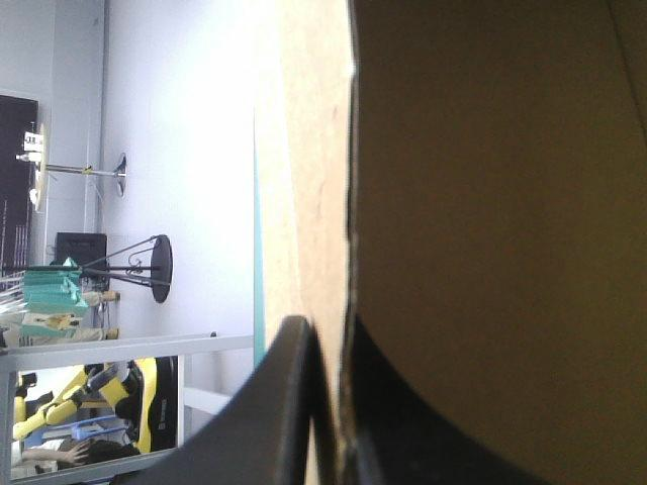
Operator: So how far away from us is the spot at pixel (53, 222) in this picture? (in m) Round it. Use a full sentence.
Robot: From where the picture was taken, the spot at pixel (53, 222) is about 3.66 m away.
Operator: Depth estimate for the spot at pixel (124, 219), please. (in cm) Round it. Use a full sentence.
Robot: Looking through the camera, the spot at pixel (124, 219) is about 340 cm away.
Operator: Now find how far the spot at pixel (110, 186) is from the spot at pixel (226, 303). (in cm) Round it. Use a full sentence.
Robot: The straight-line distance between the spot at pixel (226, 303) and the spot at pixel (110, 186) is 203 cm.
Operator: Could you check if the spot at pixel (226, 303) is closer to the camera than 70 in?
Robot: No.
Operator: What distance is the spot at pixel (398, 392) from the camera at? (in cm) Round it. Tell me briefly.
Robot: The depth of the spot at pixel (398, 392) is 8 cm.
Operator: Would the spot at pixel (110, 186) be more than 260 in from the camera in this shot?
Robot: No.
